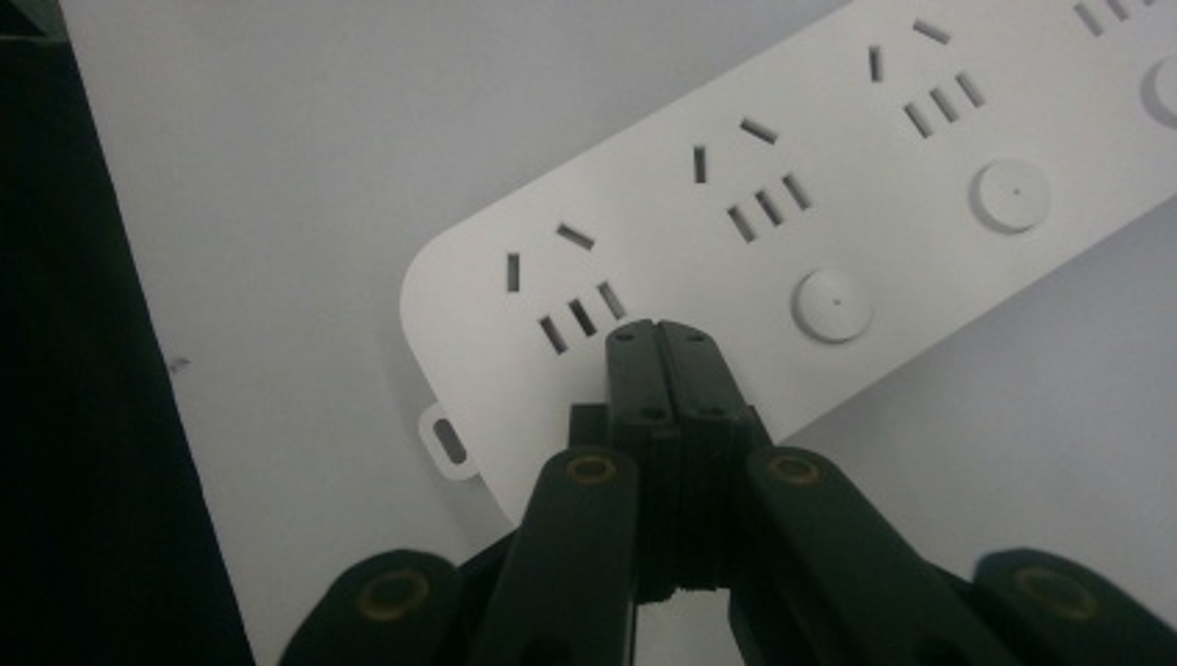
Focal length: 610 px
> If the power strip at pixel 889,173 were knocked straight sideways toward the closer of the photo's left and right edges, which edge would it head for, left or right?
right
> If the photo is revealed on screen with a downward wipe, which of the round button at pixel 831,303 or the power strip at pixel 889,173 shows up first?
the power strip
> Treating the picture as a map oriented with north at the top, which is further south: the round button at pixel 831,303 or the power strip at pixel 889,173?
the round button
